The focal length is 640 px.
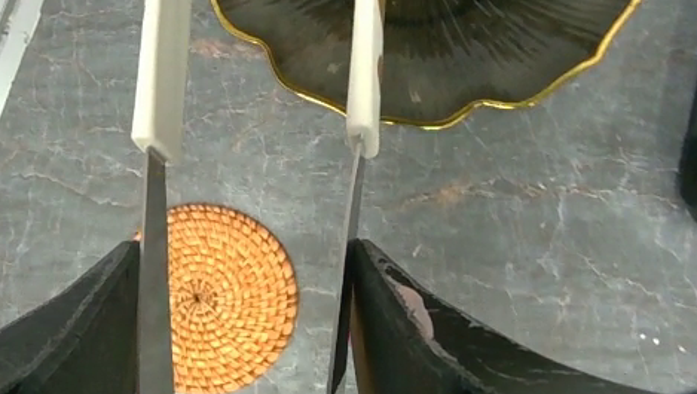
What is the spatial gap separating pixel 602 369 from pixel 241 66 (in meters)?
0.262

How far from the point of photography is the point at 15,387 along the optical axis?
65 millimetres

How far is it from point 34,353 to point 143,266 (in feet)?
0.171

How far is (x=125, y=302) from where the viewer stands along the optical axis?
0.113 metres

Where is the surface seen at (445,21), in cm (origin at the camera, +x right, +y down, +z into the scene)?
(5.2, -9.7, 36.4)

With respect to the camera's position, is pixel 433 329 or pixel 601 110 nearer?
pixel 433 329

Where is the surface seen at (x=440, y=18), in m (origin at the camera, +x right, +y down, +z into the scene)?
(0.050, -0.099, 0.365)

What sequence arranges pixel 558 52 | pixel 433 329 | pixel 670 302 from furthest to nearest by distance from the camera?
1. pixel 670 302
2. pixel 558 52
3. pixel 433 329

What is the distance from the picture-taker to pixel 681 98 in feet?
1.272

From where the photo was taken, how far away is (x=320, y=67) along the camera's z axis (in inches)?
13.59

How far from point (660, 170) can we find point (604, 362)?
11.0 cm

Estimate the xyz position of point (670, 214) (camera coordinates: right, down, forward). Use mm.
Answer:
(175, 9, 383)

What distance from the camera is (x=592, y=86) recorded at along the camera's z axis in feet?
1.263

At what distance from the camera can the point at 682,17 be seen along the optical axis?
1.283ft

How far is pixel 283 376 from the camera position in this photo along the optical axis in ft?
1.186

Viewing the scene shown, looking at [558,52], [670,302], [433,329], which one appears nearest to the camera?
[433,329]

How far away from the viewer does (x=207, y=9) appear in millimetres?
373

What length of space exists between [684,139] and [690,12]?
0.241 ft

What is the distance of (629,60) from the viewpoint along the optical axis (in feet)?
1.270

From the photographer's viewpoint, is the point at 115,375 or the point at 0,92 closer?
the point at 115,375

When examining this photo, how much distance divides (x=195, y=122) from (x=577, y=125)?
0.218 m

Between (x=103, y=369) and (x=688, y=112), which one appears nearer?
(x=103, y=369)

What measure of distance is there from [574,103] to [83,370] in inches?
13.71
